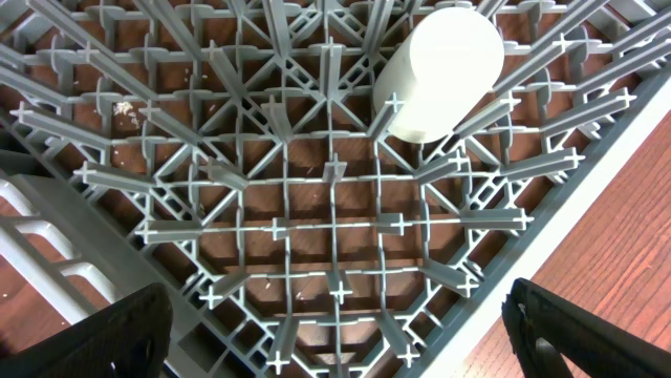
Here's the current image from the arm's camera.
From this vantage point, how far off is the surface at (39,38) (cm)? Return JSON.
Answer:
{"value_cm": 29.6}
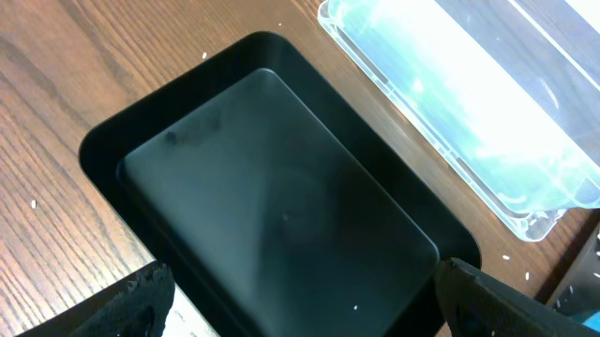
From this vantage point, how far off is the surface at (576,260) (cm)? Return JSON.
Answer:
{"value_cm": 29.7}
